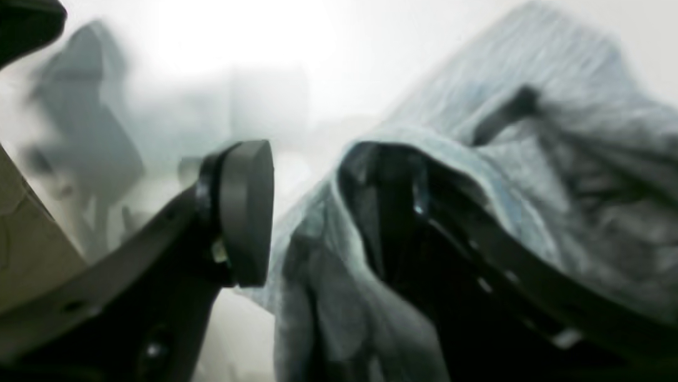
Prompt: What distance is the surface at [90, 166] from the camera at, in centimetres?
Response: 16.7 cm.

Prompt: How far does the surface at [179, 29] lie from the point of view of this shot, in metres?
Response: 0.139 m.

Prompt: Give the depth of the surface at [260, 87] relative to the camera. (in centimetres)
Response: 13.8 cm.

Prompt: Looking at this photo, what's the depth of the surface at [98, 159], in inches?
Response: 6.5 in.

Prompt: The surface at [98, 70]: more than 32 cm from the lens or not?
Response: Nope.

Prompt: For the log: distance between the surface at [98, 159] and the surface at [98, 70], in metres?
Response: 0.041 m.

